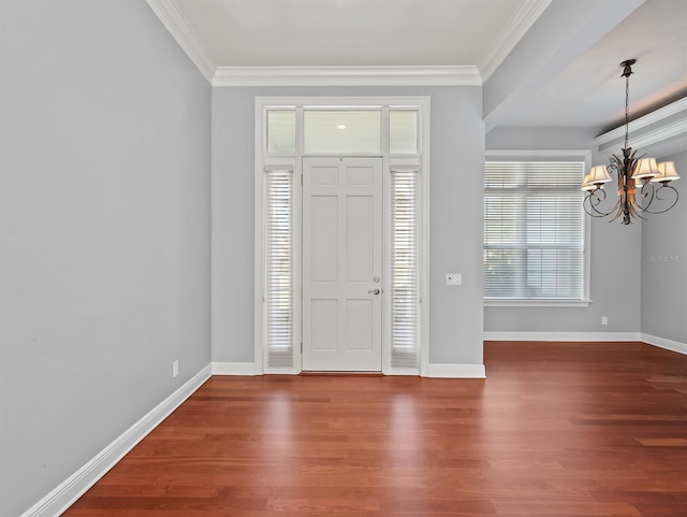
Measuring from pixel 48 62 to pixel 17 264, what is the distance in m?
0.97

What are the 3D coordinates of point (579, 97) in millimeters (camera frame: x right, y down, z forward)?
(2782, -1901, 4543)

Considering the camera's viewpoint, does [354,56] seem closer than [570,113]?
Yes

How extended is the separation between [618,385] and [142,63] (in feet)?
16.6

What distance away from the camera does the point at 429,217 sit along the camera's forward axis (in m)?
4.02

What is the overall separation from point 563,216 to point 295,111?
4154 millimetres

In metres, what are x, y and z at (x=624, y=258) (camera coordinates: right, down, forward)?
(4.15, 0.00, 5.68)

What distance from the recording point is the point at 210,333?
4.05m

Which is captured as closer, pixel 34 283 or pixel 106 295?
pixel 34 283

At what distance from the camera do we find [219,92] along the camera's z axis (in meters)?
4.05

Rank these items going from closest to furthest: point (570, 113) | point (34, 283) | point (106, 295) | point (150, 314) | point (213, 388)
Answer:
point (34, 283), point (106, 295), point (150, 314), point (213, 388), point (570, 113)

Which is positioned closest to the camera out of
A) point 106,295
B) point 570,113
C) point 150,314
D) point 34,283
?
point 34,283

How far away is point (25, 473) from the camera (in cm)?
170

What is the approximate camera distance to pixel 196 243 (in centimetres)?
364

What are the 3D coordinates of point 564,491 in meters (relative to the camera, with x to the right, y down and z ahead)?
(1.21, 1.28, 2.11)

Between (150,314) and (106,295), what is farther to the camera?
(150,314)

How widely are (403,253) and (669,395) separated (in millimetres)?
2797

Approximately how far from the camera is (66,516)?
1.90 metres

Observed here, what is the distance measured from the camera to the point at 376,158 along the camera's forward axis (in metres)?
4.07

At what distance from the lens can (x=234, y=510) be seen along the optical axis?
1949 millimetres

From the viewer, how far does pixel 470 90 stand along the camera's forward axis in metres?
4.00

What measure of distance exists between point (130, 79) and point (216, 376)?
284 cm

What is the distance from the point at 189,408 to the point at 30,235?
6.64 feet
